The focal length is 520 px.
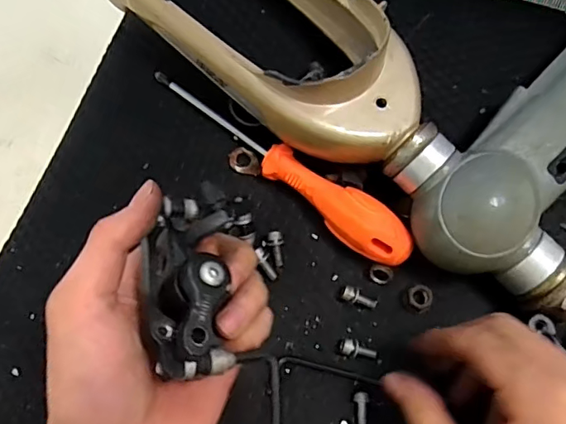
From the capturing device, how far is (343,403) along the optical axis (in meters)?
0.303

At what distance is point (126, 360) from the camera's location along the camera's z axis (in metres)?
0.208

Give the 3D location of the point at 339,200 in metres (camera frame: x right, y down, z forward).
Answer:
(0.034, -0.007, 0.315)

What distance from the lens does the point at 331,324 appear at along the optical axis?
1.051 ft

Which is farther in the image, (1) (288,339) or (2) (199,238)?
(1) (288,339)

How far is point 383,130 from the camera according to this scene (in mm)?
298

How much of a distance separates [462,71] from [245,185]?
174 mm

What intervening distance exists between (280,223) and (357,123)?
0.081 m

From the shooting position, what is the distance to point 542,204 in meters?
0.300

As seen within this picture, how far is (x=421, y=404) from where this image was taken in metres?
0.251

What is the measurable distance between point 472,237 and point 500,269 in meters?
0.029

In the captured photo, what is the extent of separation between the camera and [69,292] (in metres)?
0.207

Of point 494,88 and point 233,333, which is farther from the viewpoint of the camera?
point 494,88

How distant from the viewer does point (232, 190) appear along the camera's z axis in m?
0.337

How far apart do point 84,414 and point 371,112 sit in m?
0.211

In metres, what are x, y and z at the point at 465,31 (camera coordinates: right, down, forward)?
(0.133, -0.132, 0.379)

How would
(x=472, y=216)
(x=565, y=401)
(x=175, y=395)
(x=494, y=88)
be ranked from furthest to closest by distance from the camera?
(x=494, y=88) → (x=472, y=216) → (x=175, y=395) → (x=565, y=401)

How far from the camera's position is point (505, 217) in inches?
11.37

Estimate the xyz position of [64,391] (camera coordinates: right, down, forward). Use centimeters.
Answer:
(-8.4, 6.8, 19.9)

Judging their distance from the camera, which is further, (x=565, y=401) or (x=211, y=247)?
(x=211, y=247)

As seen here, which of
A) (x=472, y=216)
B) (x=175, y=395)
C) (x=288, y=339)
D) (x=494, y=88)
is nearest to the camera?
(x=175, y=395)

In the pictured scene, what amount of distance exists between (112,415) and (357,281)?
17.3 centimetres

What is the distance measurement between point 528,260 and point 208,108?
0.218m
